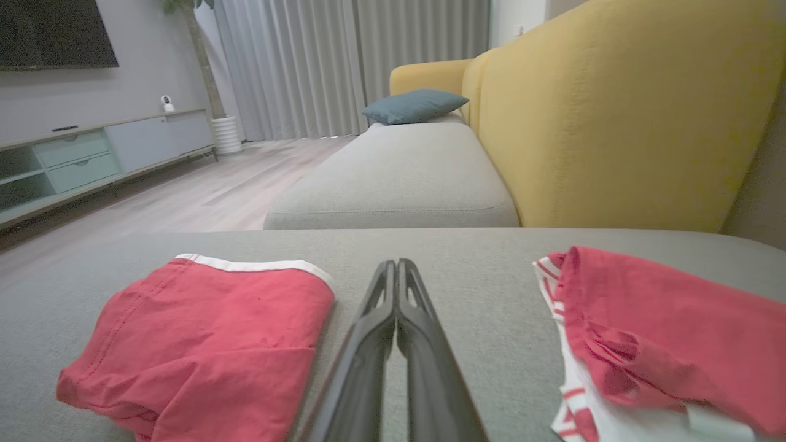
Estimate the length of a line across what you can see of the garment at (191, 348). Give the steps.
Real span ≈ 14.8 cm
Edge pixels: (88, 343), (314, 356)
Span in the image = √((314 - 88)² + (356 - 343)²) = 226 px
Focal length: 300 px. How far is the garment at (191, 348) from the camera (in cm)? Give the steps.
Distance = focal length × real span / span in the image = 300 × 14.8 / 226 = 19.6 cm
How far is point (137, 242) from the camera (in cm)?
49.3
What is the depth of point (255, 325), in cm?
21.7
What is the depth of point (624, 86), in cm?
40.7
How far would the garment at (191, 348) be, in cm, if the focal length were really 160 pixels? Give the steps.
Distance = focal length × real span / span in the image = 160 × 14.8 / 226 = 10.5 cm
